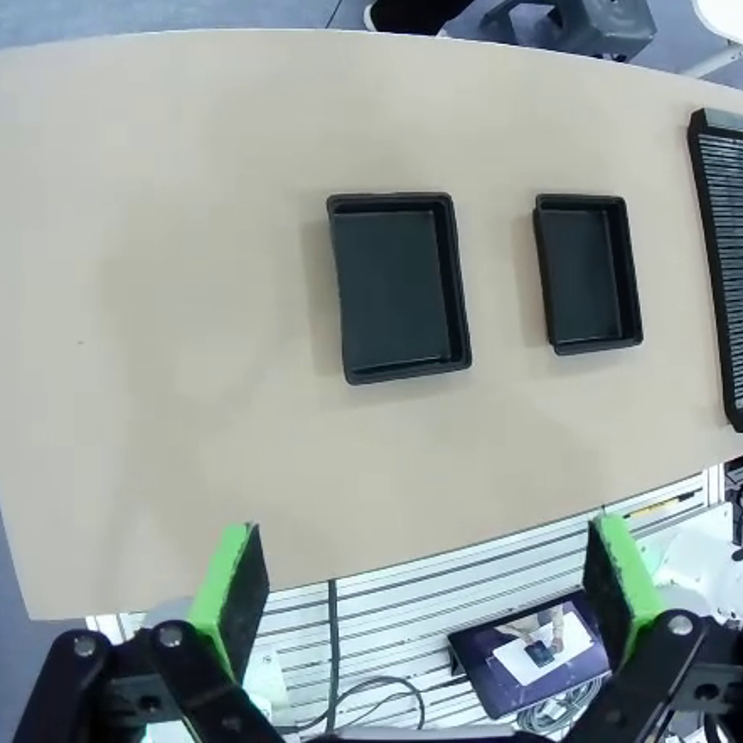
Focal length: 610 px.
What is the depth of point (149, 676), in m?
0.095
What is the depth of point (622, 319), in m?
0.747
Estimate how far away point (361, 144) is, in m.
0.631
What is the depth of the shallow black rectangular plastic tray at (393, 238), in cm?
64.5
